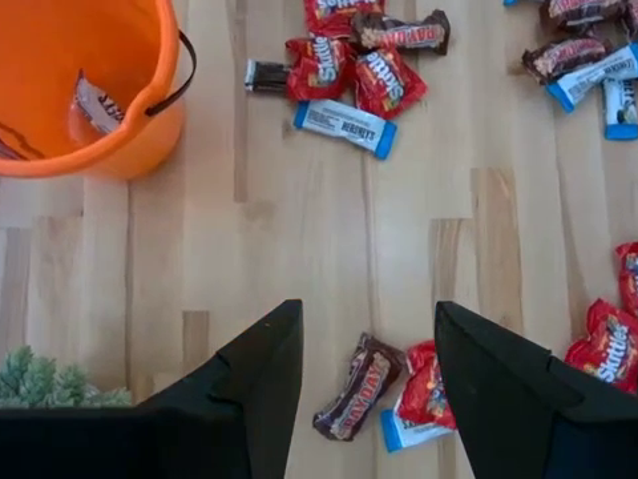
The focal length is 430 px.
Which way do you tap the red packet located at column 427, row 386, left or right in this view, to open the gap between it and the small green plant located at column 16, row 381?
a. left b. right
b.
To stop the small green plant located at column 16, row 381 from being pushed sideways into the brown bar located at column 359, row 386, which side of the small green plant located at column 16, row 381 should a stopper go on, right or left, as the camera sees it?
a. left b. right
b.
